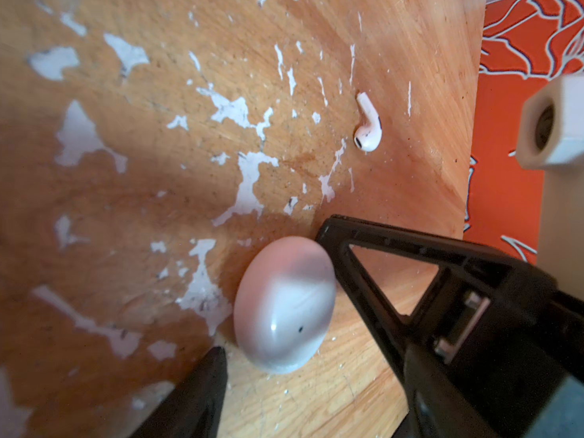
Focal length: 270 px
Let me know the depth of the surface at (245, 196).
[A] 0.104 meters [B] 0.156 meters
A
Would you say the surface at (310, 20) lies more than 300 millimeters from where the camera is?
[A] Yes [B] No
B
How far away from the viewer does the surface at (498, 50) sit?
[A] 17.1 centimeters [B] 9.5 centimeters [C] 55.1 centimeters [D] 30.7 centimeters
C
